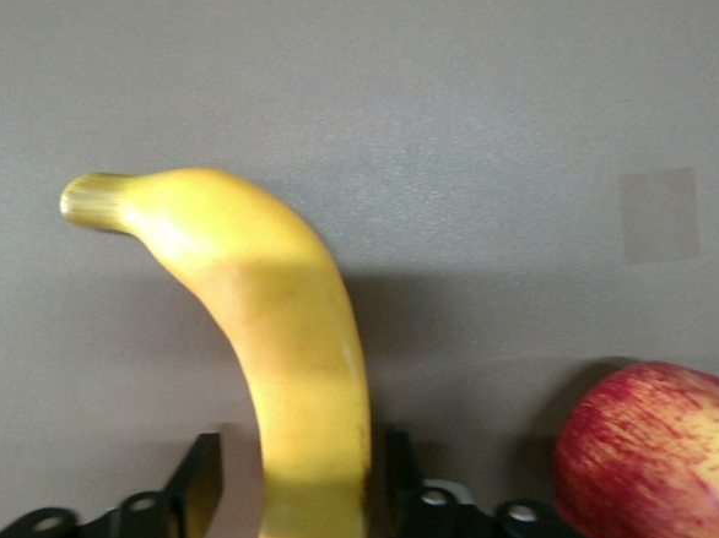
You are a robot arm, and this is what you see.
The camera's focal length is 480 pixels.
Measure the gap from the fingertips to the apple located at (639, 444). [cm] 10.1 centimetres
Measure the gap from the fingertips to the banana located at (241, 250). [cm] 7.9 centimetres
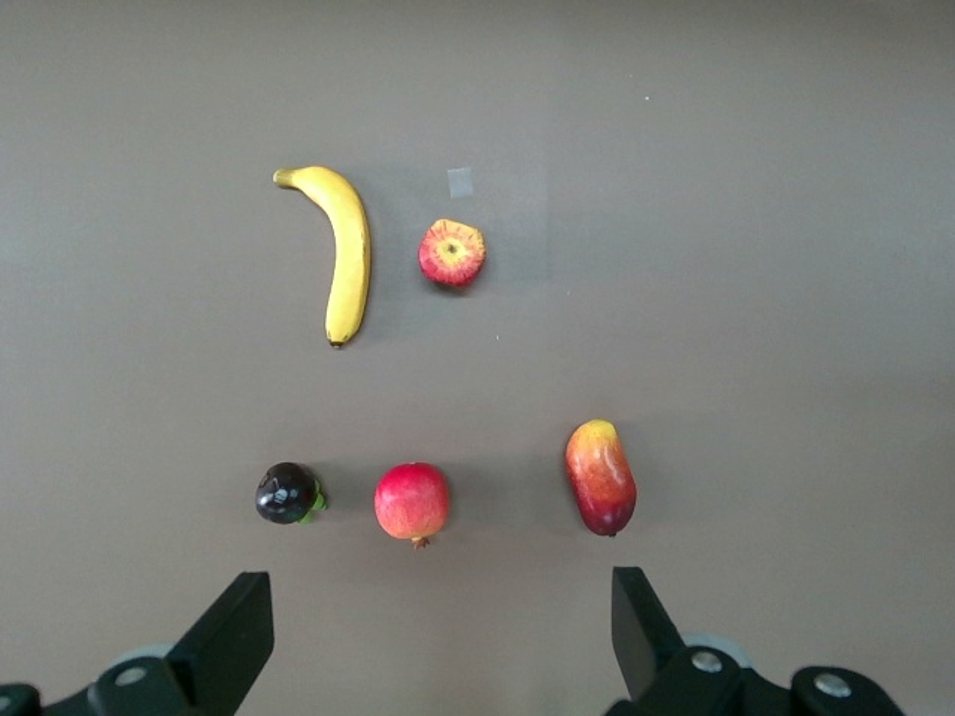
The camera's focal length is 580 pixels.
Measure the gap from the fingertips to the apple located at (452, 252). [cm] 42.5 centimetres
